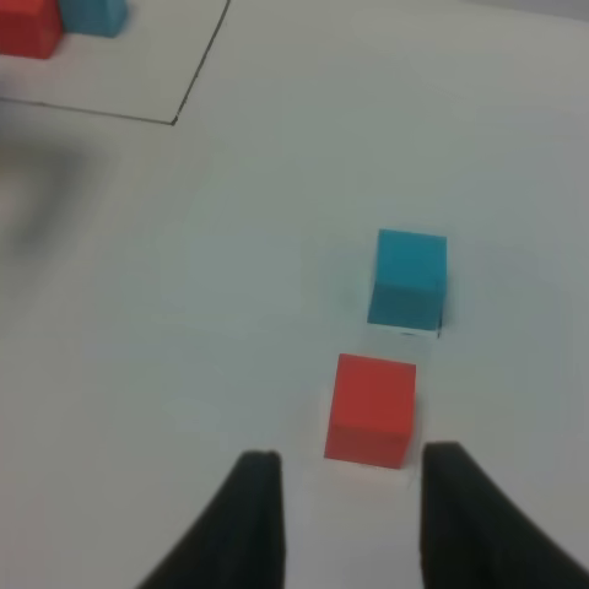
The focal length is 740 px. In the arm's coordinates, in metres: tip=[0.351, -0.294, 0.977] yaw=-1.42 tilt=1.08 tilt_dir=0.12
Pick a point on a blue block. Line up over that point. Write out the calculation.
Blue block: pixel (409, 293)
Spot straight below the gripper: below the picture
Error right in the picture ≈ 0.057 m
Error up in the picture ≈ 0.205 m
Picture right, in the arm's axes = (cos(yaw), sin(yaw)) = (cos(-1.42), sin(-1.42)) = (0.150, -0.989)
Picture up, in the arm's axes = (-sin(yaw), cos(yaw)) = (0.989, 0.150)
Move = error right · picture right + error up · picture up = 0.057 · (0.150, -0.989) + 0.205 · (0.989, 0.150) = (0.211, -0.026) m
New position = tip + move = (0.351, -0.294) + (0.211, -0.026) = (0.562, -0.320) m
Distance to move = √(0.211² + (-0.026)²) = 0.213 m
Lined up already (within 0.02 m)? 0.213 ≥ 0.02, so no
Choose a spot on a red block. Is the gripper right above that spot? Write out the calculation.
Red block: pixel (371, 422)
Spot straight below the gripper: below the picture
Error right in the picture ≈ 0.031 m
Error up in the picture ≈ 0.121 m
Picture right, in the arm's axes = (cos(yaw), sin(yaw)) = (cos(-1.42), sin(-1.42)) = (0.150, -0.989)
Picture up, in the arm's axes = (-sin(yaw), cos(yaw)) = (0.989, 0.150)
Move = error right · picture right + error up · picture up = 0.031 · (0.150, -0.989) + 0.121 · (0.989, 0.150) = (0.124, -0.013) m
New position = tip + move = (0.351, -0.294) + (0.124, -0.013) = (0.475, -0.307) m
Distance to move = √(0.124² + (-0.013)²) = 0.125 m
Lined up (within 0.02 m)? 0.125 ≥ 0.02, so no
